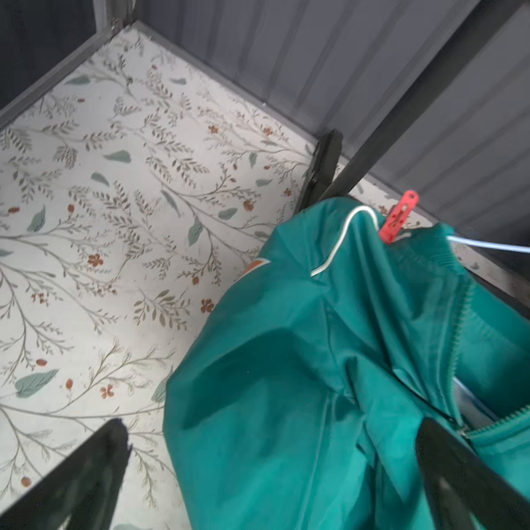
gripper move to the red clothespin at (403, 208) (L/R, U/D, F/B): 4 in to the right; 1 in up; 7 in forward
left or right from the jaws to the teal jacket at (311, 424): right
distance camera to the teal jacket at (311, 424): 6 in
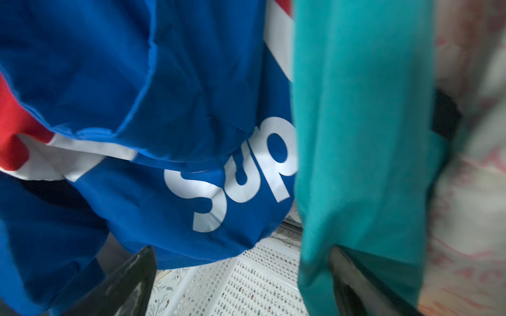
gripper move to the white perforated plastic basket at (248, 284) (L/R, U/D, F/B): 0 in to the right; 16 in down; 8 in forward
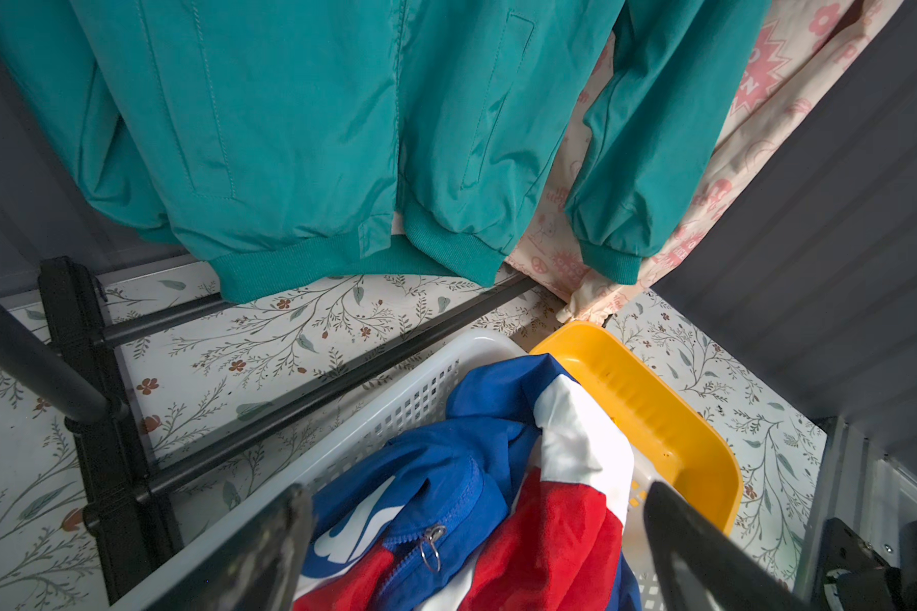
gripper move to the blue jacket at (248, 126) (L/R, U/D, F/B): 5 in to the left; 3 in up; 6 in forward
